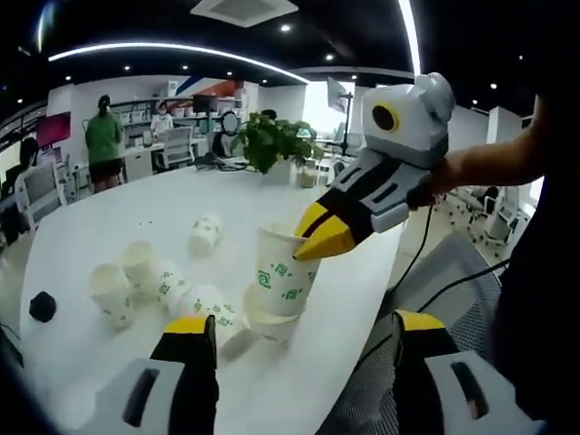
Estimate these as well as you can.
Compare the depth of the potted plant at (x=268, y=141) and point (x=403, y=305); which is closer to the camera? point (x=403, y=305)
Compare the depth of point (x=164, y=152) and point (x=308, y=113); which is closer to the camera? point (x=164, y=152)
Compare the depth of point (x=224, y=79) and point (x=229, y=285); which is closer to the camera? point (x=229, y=285)
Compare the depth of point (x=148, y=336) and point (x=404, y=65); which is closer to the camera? point (x=148, y=336)
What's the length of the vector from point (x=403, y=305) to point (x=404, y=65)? around 5.30 metres
